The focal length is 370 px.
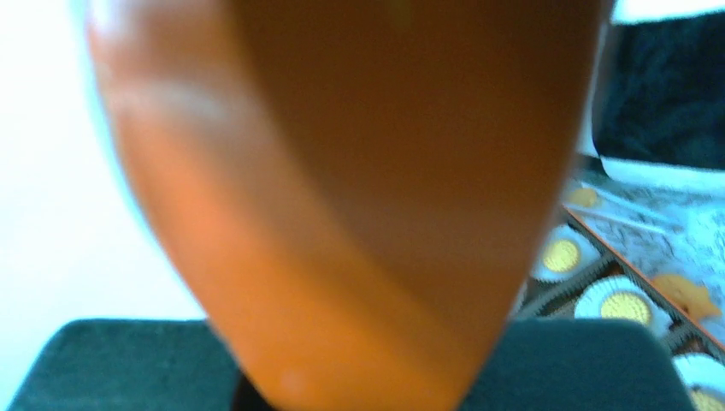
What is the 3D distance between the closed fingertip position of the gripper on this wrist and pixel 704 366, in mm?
439

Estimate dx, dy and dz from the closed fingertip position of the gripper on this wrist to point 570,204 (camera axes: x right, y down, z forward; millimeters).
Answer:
(312, -27, 410)

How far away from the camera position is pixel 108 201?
705 mm

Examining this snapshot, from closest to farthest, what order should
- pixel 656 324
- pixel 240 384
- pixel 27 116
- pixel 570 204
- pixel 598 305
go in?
pixel 240 384 < pixel 656 324 < pixel 598 305 < pixel 570 204 < pixel 27 116

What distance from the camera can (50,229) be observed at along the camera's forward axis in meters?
0.646

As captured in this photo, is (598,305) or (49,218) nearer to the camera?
(598,305)

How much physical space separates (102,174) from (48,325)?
284 mm

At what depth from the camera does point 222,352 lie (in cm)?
3.3

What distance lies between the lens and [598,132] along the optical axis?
403mm

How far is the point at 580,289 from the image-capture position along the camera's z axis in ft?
1.592

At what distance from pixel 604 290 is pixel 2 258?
3.015ft

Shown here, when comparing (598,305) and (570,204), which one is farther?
(570,204)

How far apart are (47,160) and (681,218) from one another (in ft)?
3.201

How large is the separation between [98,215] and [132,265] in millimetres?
117

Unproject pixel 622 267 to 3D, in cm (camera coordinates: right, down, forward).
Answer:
(32.9, 7.4, 46.9)

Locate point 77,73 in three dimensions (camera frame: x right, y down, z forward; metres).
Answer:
(-0.522, -0.246, 0.661)

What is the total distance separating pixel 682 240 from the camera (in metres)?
0.445

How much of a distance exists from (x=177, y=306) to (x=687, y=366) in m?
0.859

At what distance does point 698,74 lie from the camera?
302 millimetres

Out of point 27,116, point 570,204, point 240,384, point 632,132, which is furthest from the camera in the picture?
point 27,116

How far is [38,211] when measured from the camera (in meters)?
0.635

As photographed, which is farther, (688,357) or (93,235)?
(93,235)

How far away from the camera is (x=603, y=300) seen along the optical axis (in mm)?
463

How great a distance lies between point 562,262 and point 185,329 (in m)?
0.572

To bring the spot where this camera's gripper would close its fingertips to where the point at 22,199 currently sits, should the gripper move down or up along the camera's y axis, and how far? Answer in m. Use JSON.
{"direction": "up", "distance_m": 0.036}

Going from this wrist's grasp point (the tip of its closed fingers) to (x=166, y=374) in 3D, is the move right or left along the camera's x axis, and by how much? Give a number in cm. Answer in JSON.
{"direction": "left", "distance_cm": 1.6}

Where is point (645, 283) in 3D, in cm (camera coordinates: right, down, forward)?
(34.0, 9.0, 44.5)
